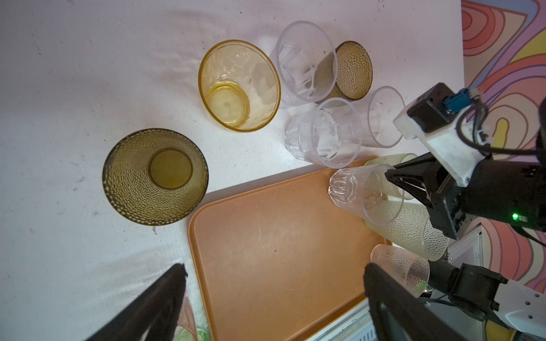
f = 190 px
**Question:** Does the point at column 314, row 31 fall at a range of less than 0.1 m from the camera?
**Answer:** no

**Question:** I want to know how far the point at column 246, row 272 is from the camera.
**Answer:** 0.293 m

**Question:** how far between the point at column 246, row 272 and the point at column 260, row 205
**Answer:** 0.097 m

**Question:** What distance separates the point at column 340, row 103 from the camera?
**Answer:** 0.257 m

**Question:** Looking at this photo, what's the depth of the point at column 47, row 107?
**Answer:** 0.199 m

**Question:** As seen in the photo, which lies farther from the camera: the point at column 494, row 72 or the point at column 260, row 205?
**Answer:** the point at column 494, row 72

